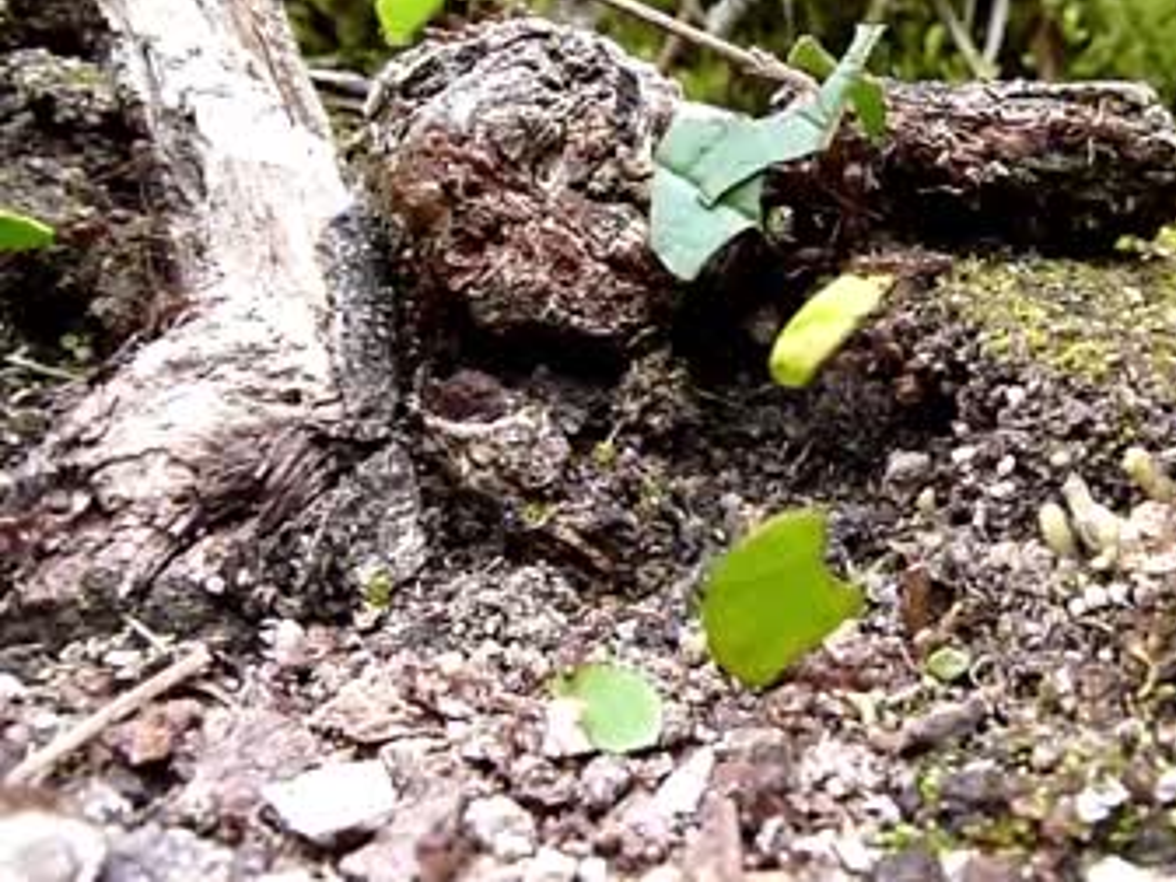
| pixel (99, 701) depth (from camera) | 19.2 centimetres |
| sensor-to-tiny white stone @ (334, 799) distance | 18.5 centimetres |
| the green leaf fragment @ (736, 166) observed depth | 21.0 centimetres |
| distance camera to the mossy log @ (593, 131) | 22.0 centimetres |
